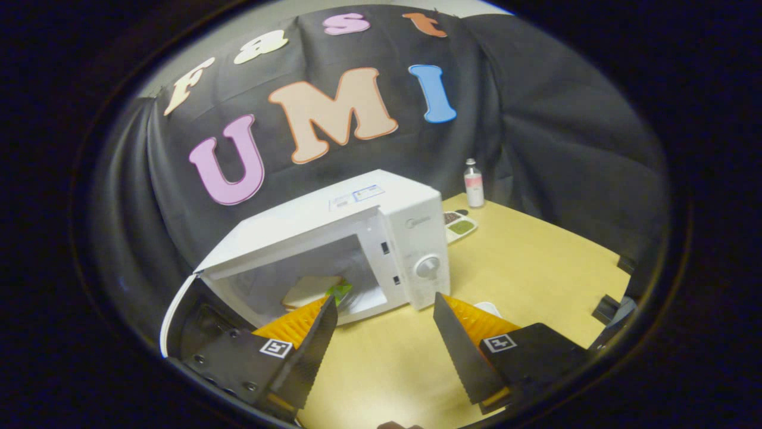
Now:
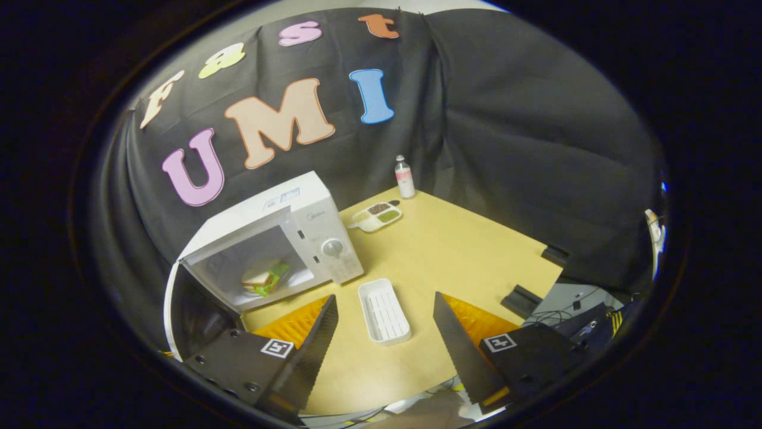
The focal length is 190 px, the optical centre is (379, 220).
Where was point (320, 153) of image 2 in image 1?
[379, 152]
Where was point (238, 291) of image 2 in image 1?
[275, 313]
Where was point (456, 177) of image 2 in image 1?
[514, 187]
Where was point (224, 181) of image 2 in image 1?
[263, 177]
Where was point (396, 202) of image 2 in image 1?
[464, 212]
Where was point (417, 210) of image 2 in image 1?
[489, 221]
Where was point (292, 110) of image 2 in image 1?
[350, 100]
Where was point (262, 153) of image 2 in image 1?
[313, 146]
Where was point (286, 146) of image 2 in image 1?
[342, 140]
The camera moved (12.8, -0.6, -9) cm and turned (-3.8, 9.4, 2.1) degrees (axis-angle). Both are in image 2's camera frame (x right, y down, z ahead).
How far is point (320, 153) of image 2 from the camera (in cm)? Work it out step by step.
In image 1: (379, 152)
Lens distortion: too large to triangulate
Depth by eye ≈ 65.6 cm
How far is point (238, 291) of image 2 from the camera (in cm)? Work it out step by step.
In image 1: (275, 313)
Lens distortion: too large to triangulate
Depth by eye ≈ 40.4 cm
